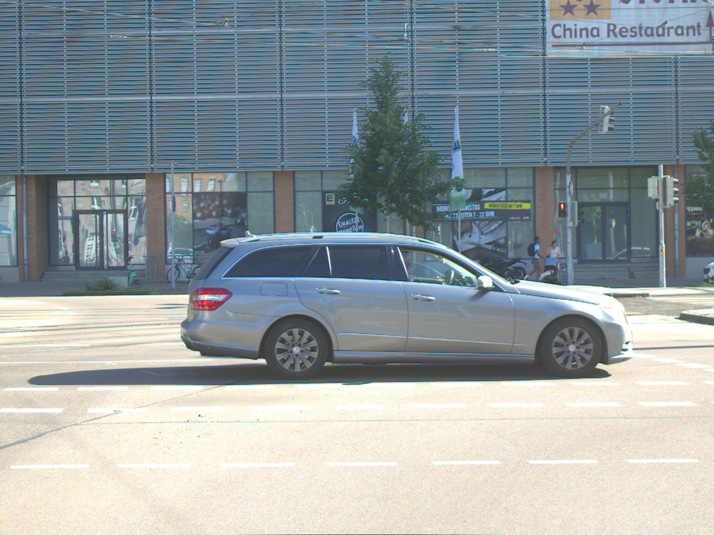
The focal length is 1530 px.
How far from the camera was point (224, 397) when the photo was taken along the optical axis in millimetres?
14173

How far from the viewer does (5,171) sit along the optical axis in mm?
63073

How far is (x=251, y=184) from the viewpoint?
6335cm

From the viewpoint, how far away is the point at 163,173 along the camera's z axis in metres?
63.3

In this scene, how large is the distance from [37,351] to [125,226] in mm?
46647

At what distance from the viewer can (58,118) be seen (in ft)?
206

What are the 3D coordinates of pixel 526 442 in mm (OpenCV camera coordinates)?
(1267, 1298, 11451)

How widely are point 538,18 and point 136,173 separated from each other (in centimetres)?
1825

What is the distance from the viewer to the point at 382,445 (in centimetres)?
1115

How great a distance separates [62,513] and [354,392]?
640 cm

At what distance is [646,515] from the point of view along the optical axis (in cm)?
864

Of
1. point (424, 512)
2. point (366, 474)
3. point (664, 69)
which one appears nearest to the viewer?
point (424, 512)

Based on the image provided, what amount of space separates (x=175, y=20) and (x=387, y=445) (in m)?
53.3

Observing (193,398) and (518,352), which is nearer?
(193,398)

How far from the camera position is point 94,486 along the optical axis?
9.44 metres

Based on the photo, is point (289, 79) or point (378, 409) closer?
point (378, 409)

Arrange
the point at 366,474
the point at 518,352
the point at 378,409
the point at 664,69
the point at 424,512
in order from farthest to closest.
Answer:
the point at 664,69
the point at 518,352
the point at 378,409
the point at 366,474
the point at 424,512

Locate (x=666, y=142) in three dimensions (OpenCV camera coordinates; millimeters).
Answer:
(12561, -5038, 62052)

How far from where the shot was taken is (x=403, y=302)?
1569 cm

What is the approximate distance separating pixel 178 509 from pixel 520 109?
54.7 meters

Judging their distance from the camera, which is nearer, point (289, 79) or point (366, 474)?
point (366, 474)

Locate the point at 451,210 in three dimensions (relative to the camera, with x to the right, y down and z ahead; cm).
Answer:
(342, -204, 5512)

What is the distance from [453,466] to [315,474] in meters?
0.97
